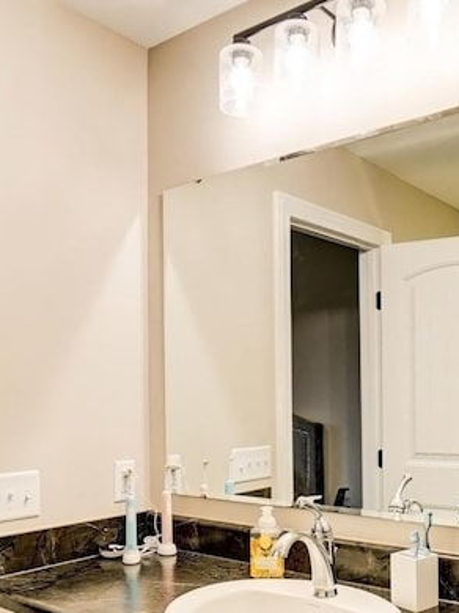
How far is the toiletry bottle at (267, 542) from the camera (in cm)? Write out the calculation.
Edges: (267, 505), (267, 579)
Actual size: about 18.1 cm
Size in pixels = 579 - 505 = 74 px
Focal length: about 680 px
Depth = focal length * actual size / size in pixels = 680 * 18.1 / 74 = 166.3 cm
